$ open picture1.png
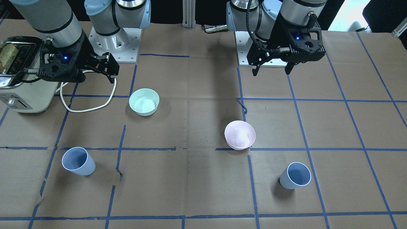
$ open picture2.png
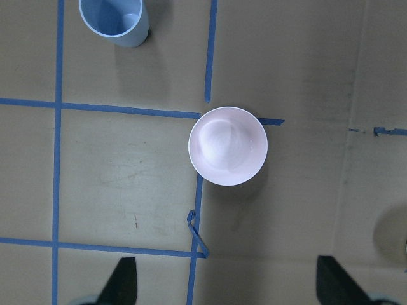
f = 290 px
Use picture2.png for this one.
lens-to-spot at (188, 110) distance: 19in
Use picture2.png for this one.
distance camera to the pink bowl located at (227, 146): 19in
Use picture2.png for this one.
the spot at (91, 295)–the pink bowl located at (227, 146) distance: 14in
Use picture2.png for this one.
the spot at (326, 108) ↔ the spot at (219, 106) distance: 7in
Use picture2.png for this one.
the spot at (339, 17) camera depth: 18in
